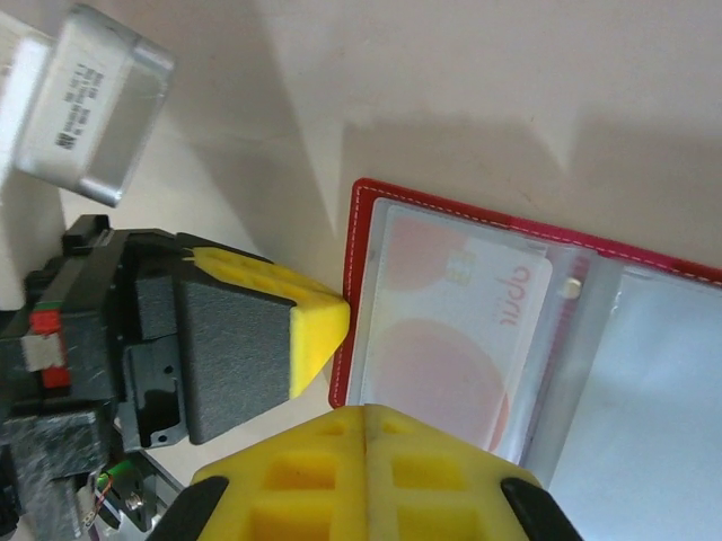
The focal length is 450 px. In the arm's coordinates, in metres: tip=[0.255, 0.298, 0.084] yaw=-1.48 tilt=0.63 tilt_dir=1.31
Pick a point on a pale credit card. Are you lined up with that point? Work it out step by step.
Pale credit card: at (451, 327)
Where the gripper would land, going straight down: (472, 336)
Error right in the image ≈ -0.007 m
Error up in the image ≈ 0.001 m
Image right, in the arm's axes = (cos(yaw), sin(yaw)) = (cos(-1.48), sin(-1.48)) = (0.091, -0.996)
Image up, in the arm's axes = (-sin(yaw), cos(yaw)) = (0.996, 0.091)
Move = error right × image right + error up × image up = -0.007 × (0.091, -0.996) + 0.001 × (0.996, 0.091) = (0.000, 0.007) m
Goal = tip + move = (0.255, 0.298) + (0.000, 0.007) = (0.255, 0.305) m
Distance to move = √(0.000² + 0.007²) = 0.007 m
Lined up (within 0.02 m)? 0.007 < 0.02, so yes
